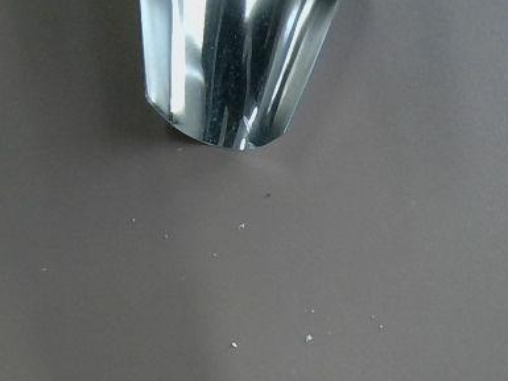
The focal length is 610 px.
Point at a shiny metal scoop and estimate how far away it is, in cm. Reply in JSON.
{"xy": [240, 41], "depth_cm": 28.5}
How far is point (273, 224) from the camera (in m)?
0.314
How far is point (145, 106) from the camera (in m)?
0.309
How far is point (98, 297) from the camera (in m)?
0.321
